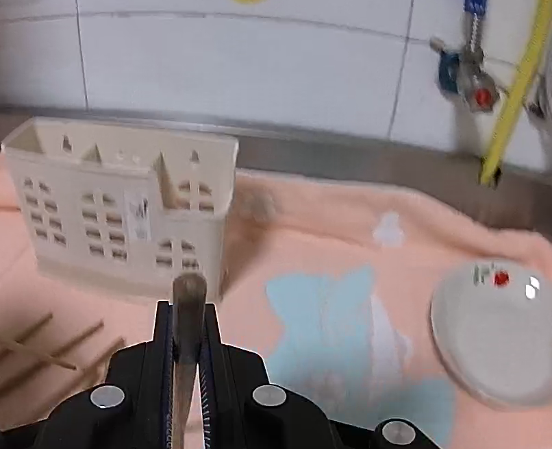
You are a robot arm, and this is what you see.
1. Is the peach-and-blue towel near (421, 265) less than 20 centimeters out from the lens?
no
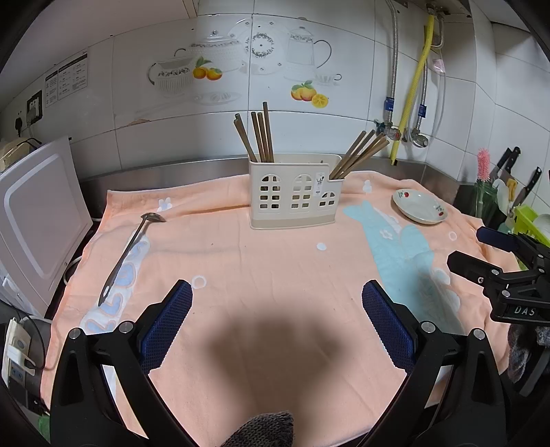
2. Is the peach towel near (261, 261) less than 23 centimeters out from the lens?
no
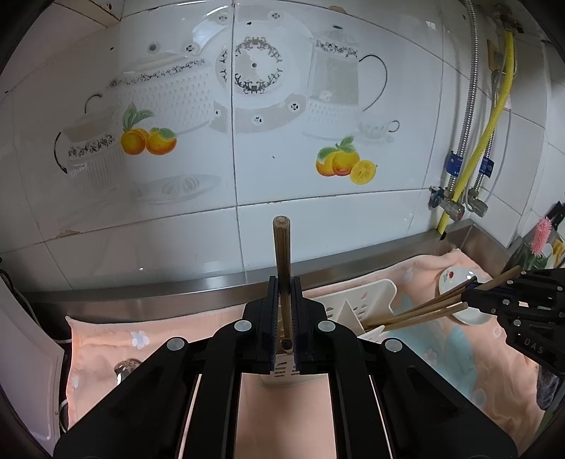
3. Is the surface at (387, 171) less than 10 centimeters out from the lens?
no
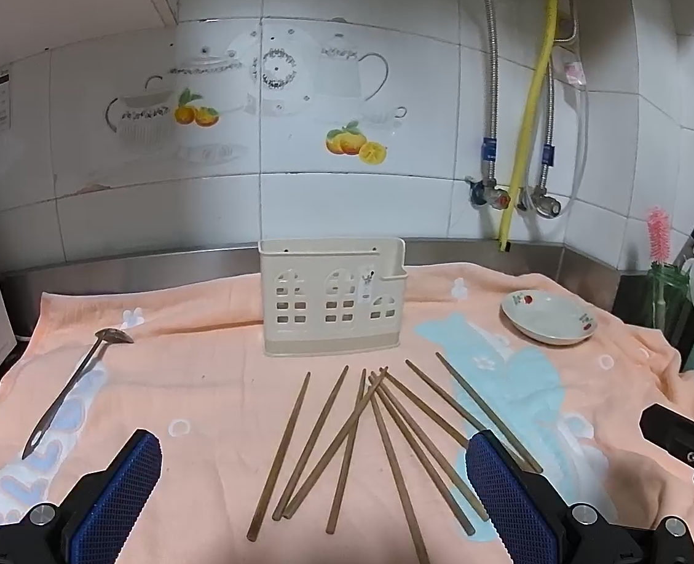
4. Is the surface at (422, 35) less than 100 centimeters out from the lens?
yes
